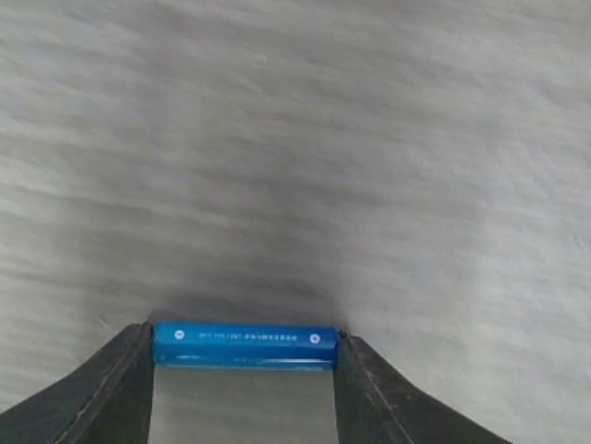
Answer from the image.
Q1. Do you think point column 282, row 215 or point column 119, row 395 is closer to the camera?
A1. point column 119, row 395

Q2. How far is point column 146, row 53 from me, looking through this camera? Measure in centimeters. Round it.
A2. 14 cm

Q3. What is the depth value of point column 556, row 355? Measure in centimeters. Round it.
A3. 15 cm

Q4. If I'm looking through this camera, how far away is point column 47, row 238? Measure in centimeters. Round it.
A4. 14 cm

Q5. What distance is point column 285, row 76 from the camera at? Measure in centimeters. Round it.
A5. 14 cm

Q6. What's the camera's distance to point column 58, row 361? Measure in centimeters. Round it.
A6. 15 cm

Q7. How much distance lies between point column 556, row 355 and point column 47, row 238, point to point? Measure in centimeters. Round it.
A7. 13 cm

